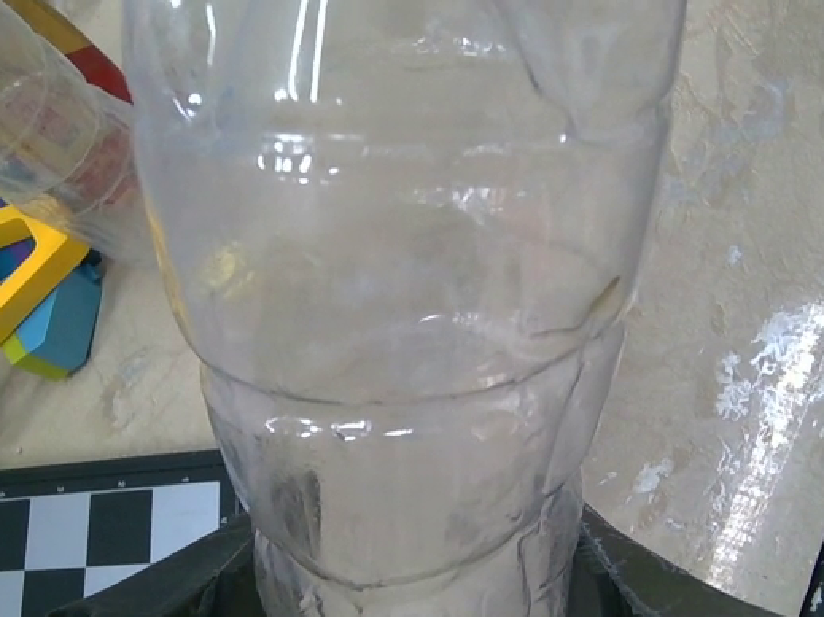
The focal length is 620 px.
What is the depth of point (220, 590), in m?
0.085
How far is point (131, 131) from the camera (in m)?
0.270
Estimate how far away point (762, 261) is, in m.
0.277
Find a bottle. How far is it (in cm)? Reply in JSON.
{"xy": [32, 135], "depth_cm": 22.6}
